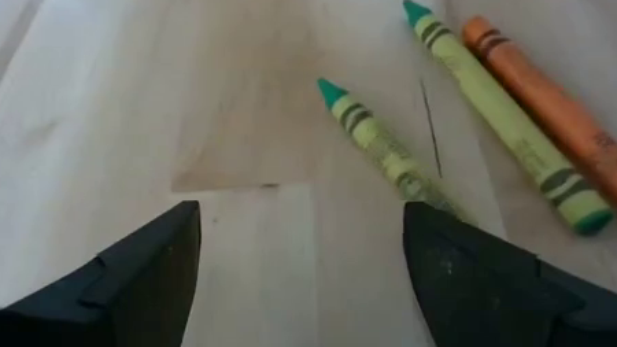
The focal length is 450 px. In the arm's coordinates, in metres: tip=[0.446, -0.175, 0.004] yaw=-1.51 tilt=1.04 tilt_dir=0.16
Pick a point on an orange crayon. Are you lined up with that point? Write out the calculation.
Orange crayon: pixel (562, 117)
Going straight down, the gripper lands at: (307, 234)
Offset right in the picture ≈ 0.068 m
Offset up in the picture ≈ 0.022 m
Picture right, in the arm's axes = (cos(yaw), sin(yaw)) = (cos(-1.51), sin(-1.51)) = (0.061, -0.998)
Picture up, in the arm's axes = (-sin(yaw), cos(yaw)) = (0.998, 0.061)
Move = offset right × picture right + offset up × picture up = 0.068 × (0.061, -0.998) + 0.022 × (0.998, 0.061) = (0.026, -0.067) m
Target = tip + move = (0.446, -0.175) + (0.026, -0.067) = (0.472, -0.242) m
Length of the move = √(0.026² + (-0.067)²) = 0.072 m
Lined up (within 0.02 m)? 0.072 ≥ 0.02, so no
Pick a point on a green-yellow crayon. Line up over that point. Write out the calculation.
Green-yellow crayon: pixel (586, 213)
Going straight down, the gripper lands at: (307, 234)
Offset right in the picture ≈ 0.063 m
Offset up in the picture ≈ -0.005 m, after correcting for the viewing angle (in raw pixels, the point is above the landing spot)
Picture right, in the arm's axes = (cos(yaw), sin(yaw)) = (cos(-1.51), sin(-1.51)) = (0.061, -0.998)
Picture up, in the arm's axes = (-sin(yaw), cos(yaw)) = (0.998, 0.061)
Move = offset right × picture right + offset up × picture up = 0.063 × (0.061, -0.998) + (-0.005) × (0.998, 0.061) = (-0.001, -0.063) m
Target = tip + move = (0.446, -0.175) + (-0.001, -0.063) = (0.445, -0.238) m
Length of the move = √((-0.001)² + (-0.063)²) = 0.063 m
Lined up to begin with (within 0.02 m)? 0.063 ≥ 0.02, so no
